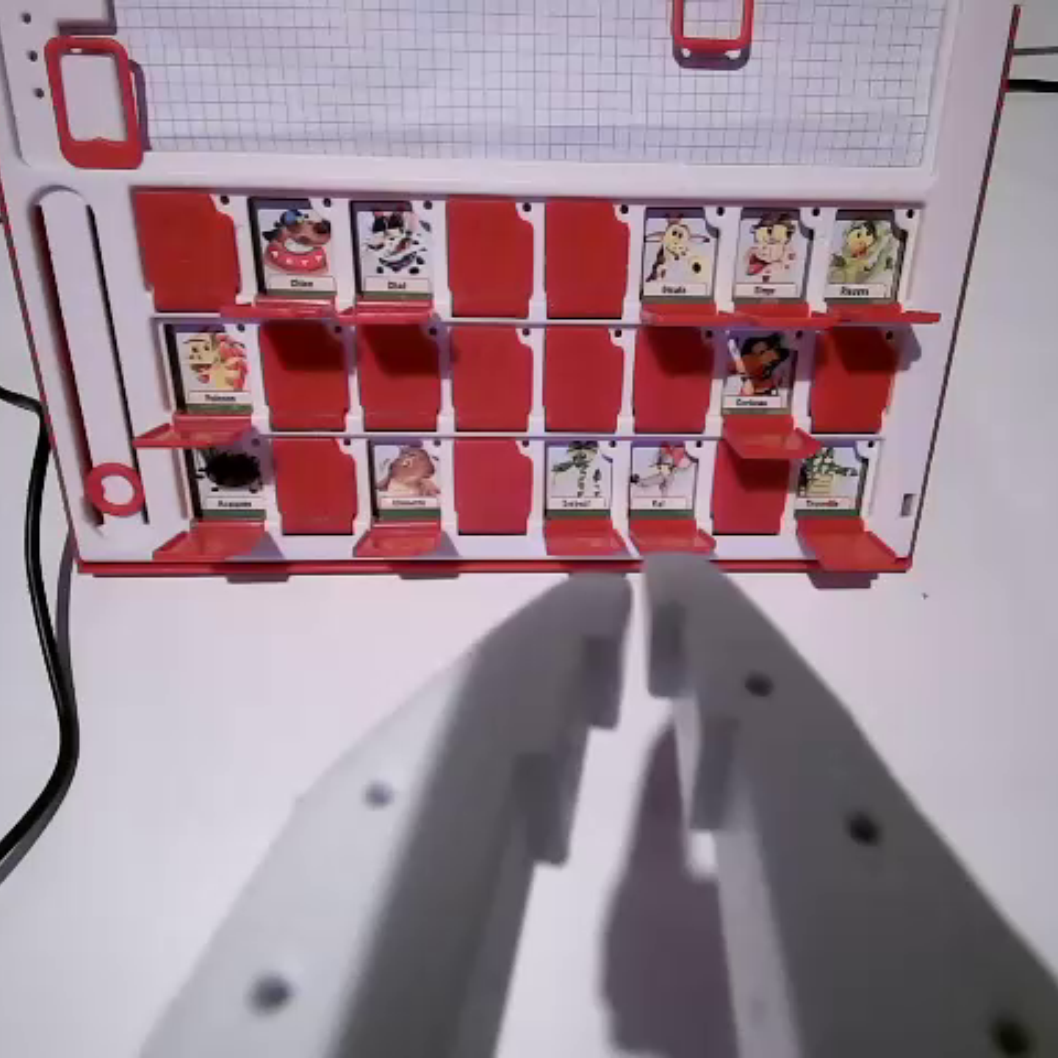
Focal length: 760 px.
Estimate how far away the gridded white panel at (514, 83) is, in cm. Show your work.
True span ≈ 24.0 cm
Endpoints: (144, 83), (931, 83)
Apparent span = 931 - 144 = 787 px
Depth = focal length * true span / apparent span = 760 * 24.0 / 787 = 23.2 cm
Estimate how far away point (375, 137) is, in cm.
23.7
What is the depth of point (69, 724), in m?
0.26
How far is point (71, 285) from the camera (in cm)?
24.7
